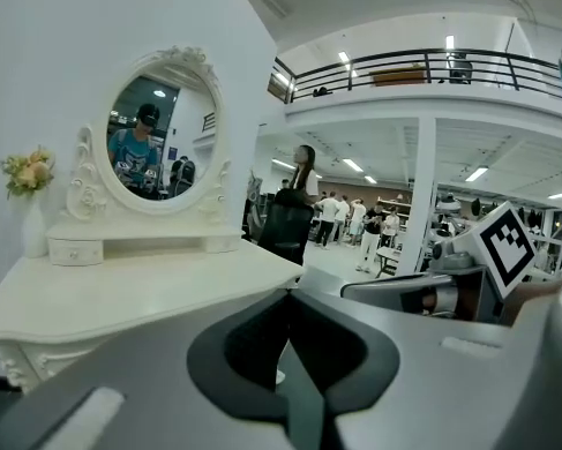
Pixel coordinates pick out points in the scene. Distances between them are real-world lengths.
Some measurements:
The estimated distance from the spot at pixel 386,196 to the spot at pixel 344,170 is 1.47 m.
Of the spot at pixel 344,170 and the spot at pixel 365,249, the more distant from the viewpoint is the spot at pixel 344,170.
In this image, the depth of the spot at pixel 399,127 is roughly 2.10 m.
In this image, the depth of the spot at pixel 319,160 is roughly 4.35 m.
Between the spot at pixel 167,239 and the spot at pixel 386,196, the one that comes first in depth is the spot at pixel 167,239.
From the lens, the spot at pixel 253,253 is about 0.81 m away.
